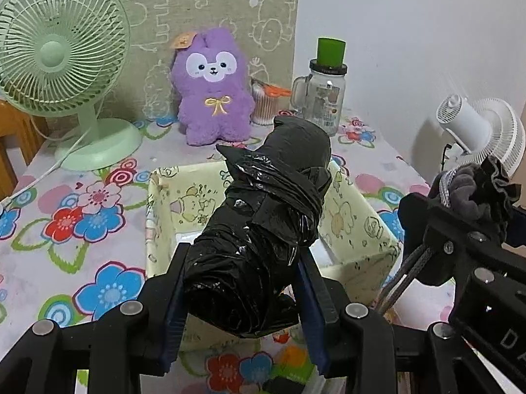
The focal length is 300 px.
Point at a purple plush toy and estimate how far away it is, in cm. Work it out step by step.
Position in the image: (213, 91)
Opposite edges: (176, 93), (248, 80)
Size in the image = sqrt((248 - 176)^2 + (93 - 80)^2) = 73 px
Actual size: about 13.3 cm
Distance from the camera = focal length * actual size / size in the image = 300 * 13.3 / 73 = 54.7 cm
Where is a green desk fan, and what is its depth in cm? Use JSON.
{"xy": [60, 61], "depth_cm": 31.9}
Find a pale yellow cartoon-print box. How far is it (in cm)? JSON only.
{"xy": [354, 223], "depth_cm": 27.1}
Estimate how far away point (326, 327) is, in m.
0.072
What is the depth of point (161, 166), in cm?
47.8
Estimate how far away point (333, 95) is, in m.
0.531
